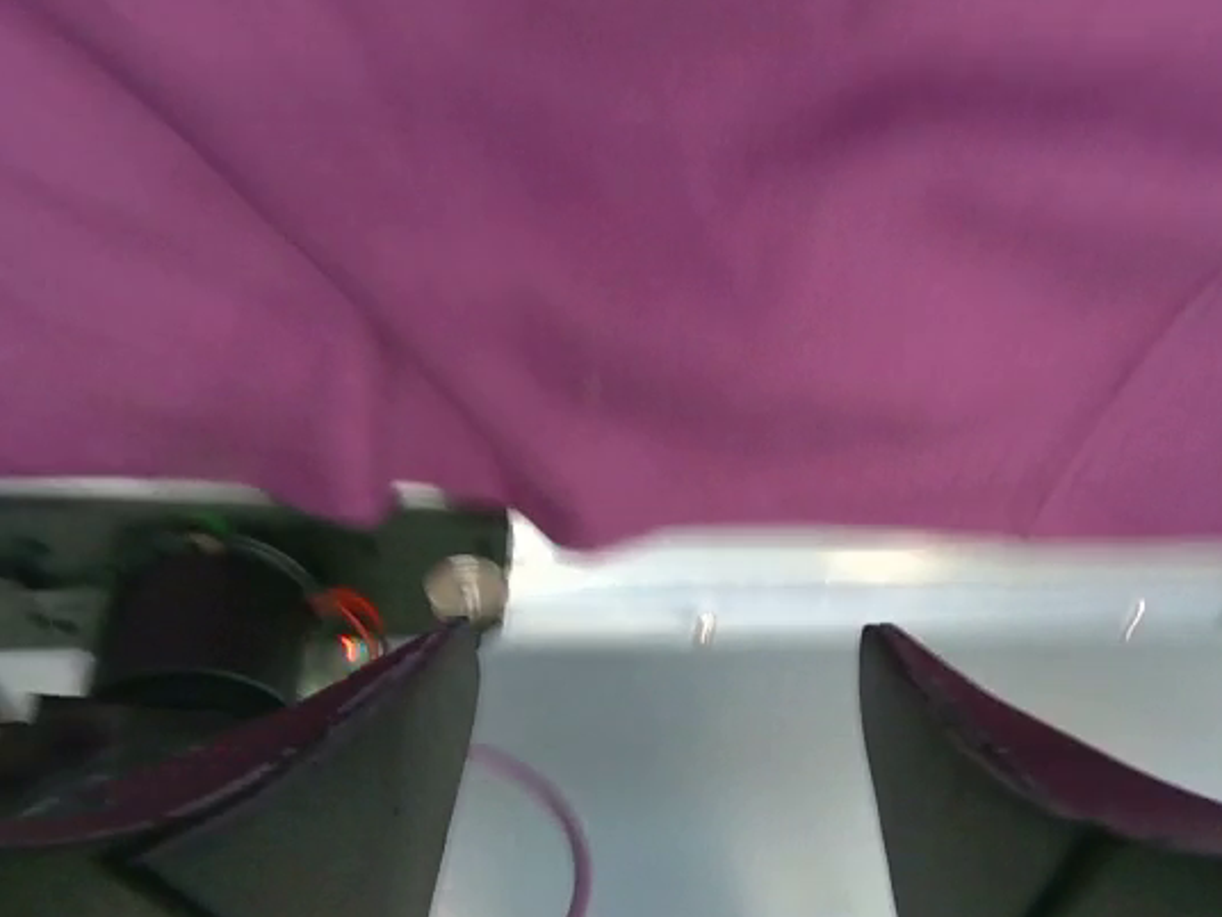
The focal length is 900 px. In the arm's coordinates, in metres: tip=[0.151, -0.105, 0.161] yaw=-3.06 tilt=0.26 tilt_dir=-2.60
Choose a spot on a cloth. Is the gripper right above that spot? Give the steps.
Cloth: pixel (612, 256)
Where the gripper would land: (571, 231)
Offset right in the image ≈ 0.011 m
Offset up in the image ≈ -0.010 m
Image right, in the arm's axes = (cos(yaw), sin(yaw)) = (cos(-3.06), sin(-3.06)) = (-0.997, -0.082)
Image up, in the arm's axes = (-sin(yaw), cos(yaw)) = (0.082, -0.997)
Move = offset right × image right + offset up × image up = 0.011 × (-0.997, -0.082) + (-0.010) × (0.082, -0.997) = (-0.012, 0.009) m
Target = tip + move = (0.151, -0.105) + (-0.012, 0.009) = (0.139, -0.096) m
Length of the move = √((-0.012)² + 0.009²) = 0.015 m
Lined up (within 0.02 m)? 0.015 < 0.02, so yes
